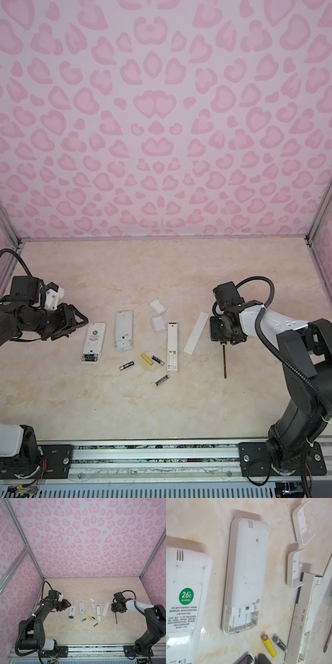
> How far is the spot at pixel (267, 500) to the spot at pixel (229, 644), in millimeters?
179mm
> Can you tell me whether the green sticker at (187, 595) or the spot at pixel (267, 500) is closer to the camera?
the green sticker at (187, 595)
> Does the spot at pixel (229, 644) appear closer to the camera than the spot at pixel (195, 568) in this picture? True or false?
false
> Which is closer to where the photo was taken from, the spot at pixel (297, 540) or the spot at pixel (240, 506)?
the spot at pixel (240, 506)
